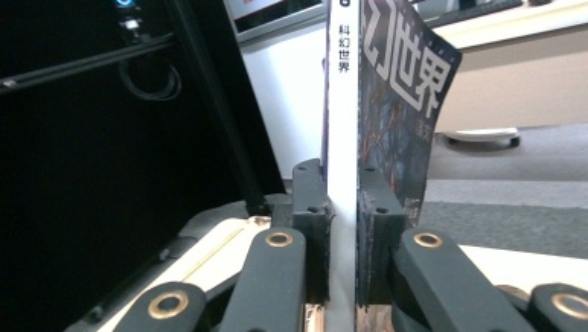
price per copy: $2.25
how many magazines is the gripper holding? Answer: the gripper is holding one magazine.
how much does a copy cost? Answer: a copy costs $2.25.
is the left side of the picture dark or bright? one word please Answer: dark
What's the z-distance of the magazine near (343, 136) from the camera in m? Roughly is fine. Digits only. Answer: 0.1
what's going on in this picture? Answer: a black robotic gripper is holding a magazine with chinese writing upright by its spine, with a dark panel on the left and a grey and white background behind it.
